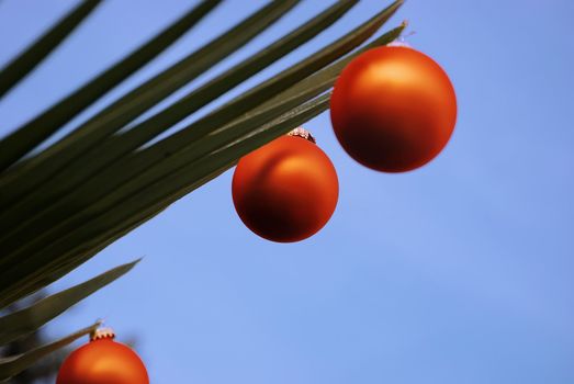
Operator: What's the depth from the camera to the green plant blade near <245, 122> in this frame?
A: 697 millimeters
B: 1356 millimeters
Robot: A: 697 millimeters
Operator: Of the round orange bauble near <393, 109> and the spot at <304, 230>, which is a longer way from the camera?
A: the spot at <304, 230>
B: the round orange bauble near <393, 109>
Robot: A: the spot at <304, 230>
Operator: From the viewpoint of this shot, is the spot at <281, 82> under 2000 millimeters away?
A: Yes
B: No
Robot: A: Yes
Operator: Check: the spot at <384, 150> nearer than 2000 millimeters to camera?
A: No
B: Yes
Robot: B: Yes
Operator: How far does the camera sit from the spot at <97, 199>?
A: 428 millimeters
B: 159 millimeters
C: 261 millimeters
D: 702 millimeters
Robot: D: 702 millimeters
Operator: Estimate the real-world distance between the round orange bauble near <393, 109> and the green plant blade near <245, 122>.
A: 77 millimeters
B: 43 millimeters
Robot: A: 77 millimeters
